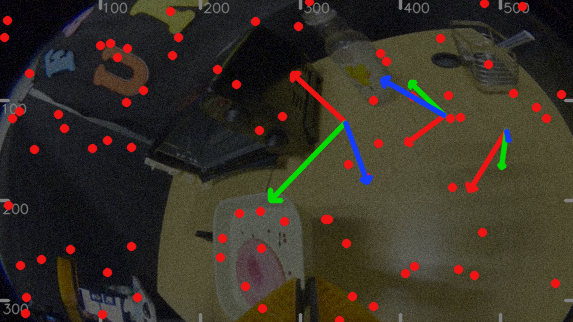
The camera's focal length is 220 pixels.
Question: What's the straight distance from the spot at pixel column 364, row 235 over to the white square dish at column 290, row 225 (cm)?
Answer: Roughly 10.6cm.

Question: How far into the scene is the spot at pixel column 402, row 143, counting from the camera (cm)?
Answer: Roughly 24.2cm.

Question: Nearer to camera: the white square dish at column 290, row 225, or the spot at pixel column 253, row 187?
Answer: The white square dish at column 290, row 225.

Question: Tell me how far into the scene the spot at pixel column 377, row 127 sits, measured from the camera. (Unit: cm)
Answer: Roughly 28.1cm.

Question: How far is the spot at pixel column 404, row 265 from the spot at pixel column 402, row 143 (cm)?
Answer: Roughly 16.5cm.

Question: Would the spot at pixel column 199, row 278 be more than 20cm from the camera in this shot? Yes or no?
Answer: Yes.

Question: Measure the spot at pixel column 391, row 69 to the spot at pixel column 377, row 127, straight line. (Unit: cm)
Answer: Roughly 15.2cm.

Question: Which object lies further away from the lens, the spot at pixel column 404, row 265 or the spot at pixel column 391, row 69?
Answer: The spot at pixel column 391, row 69.

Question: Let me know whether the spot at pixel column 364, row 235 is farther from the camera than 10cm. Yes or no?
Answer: Yes.

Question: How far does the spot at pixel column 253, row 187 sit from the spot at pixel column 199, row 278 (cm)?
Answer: Roughly 28.4cm.

